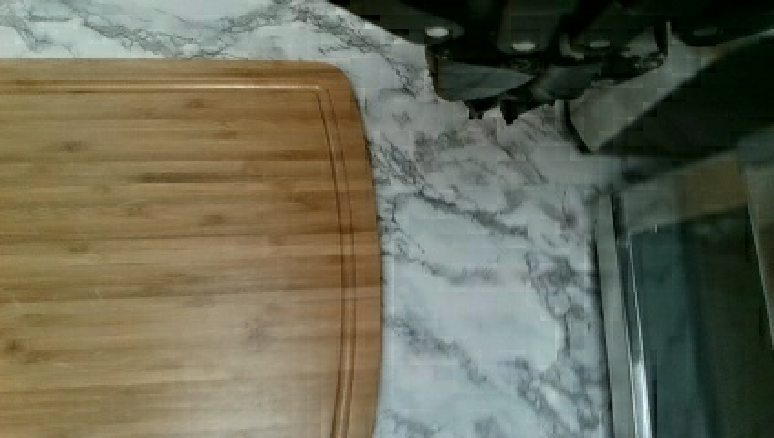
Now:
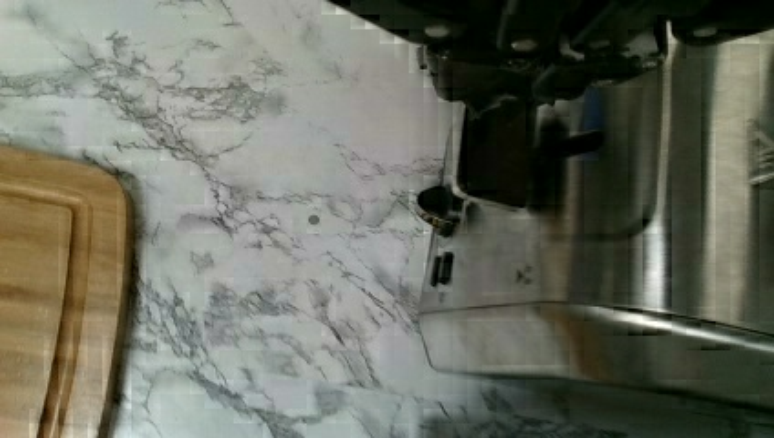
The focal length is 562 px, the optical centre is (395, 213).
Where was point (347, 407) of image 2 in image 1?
[528, 200]
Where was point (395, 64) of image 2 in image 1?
out of view
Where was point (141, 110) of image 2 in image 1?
[329, 23]
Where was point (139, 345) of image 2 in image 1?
[378, 182]
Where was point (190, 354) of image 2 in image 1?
[413, 182]
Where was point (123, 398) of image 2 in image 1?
[379, 218]
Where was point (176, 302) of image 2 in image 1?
[393, 149]
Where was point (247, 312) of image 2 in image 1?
[442, 148]
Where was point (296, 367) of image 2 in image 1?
[486, 178]
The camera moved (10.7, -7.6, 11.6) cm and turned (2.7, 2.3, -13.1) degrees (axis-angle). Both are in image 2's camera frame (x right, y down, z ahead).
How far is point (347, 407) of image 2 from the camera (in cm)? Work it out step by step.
In image 1: (528, 200)
Lens distortion: small
Without the rotation = (528, 200) rotated by (-2.7, -2.3, 13.1) degrees = (501, 254)
Shift in x = 501 - 347 = 154 px
Pixels from centre = 501 - 395 = 106 px
Depth = (focal length * move right - pixels from centre * move ahead) / shift = (562 * 10.7 - 106 * 11.6) / 154 = (6013.4 - 1229.6) / 154 = 4783.8 / 154 = 31.1 cm
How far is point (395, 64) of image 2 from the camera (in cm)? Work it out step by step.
In image 1: out of view, so can't triangulate
Depth by eye: about 35.7 cm
